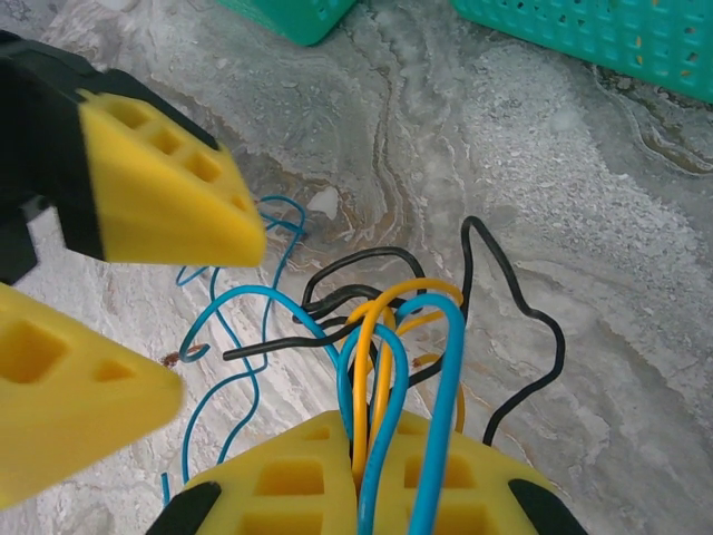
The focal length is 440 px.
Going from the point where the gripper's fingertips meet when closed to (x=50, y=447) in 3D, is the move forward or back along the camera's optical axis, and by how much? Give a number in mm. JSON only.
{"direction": "back", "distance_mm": 17}

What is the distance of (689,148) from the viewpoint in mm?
174

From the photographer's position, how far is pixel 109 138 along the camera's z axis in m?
0.120

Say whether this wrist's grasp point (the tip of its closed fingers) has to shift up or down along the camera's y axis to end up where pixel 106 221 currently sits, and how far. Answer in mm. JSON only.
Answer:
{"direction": "up", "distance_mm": 51}

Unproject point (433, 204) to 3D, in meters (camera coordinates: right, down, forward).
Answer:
(0.037, -0.031, 0.215)

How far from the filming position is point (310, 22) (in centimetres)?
27.6

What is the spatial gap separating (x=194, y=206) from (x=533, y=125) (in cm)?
16.2

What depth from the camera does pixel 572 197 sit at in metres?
0.187

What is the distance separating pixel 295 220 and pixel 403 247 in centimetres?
7.1

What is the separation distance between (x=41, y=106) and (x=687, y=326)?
0.218 meters

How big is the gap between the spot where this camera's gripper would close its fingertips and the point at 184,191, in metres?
0.084

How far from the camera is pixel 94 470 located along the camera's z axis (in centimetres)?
24.6

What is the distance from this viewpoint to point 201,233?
0.442 feet

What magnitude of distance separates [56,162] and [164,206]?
0.114 feet

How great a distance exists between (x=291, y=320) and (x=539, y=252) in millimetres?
124

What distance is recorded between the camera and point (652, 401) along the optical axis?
0.493 feet

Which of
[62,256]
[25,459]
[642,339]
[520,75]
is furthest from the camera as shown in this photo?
[62,256]

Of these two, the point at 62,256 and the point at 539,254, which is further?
the point at 62,256

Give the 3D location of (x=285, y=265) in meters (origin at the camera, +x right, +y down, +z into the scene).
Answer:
(-0.040, -0.001, 0.240)

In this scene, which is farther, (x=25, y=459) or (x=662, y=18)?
(x=662, y=18)

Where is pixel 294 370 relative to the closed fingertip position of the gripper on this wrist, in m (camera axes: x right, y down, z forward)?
(-0.032, 0.015, 0.121)

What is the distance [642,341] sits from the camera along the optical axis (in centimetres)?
15.8

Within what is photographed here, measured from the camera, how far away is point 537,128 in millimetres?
206

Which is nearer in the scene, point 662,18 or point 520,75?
point 662,18

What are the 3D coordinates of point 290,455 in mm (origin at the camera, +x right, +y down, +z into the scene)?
(-11, 31, 72)

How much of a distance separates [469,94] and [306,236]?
0.379 feet

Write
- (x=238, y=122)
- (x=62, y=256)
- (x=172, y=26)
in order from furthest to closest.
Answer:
1. (x=172, y=26)
2. (x=62, y=256)
3. (x=238, y=122)
